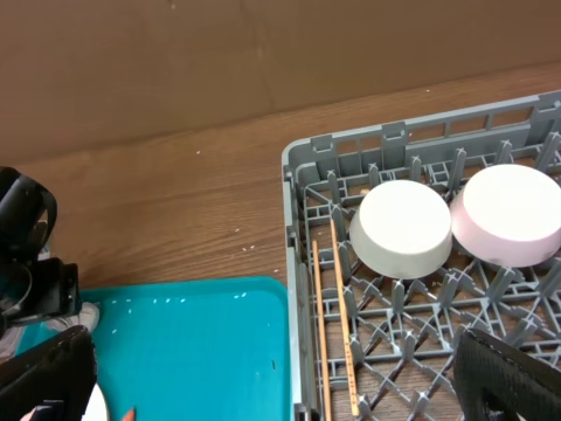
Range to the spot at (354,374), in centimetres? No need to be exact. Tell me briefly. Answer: The distance from the camera to the spot at (354,374) is 41 cm.
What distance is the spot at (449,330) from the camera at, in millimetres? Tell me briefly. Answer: The estimated depth of the spot at (449,330) from the camera is 421 mm.
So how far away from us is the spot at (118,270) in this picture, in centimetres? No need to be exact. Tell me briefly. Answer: The distance from the camera to the spot at (118,270) is 60 cm.
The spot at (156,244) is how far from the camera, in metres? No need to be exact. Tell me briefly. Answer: Along the camera's viewing axis, the spot at (156,244) is 0.61 m out.
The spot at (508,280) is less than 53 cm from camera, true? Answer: Yep
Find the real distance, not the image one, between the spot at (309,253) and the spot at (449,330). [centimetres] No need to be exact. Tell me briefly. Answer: Straight-line distance, the spot at (309,253) to the spot at (449,330): 19 cm.
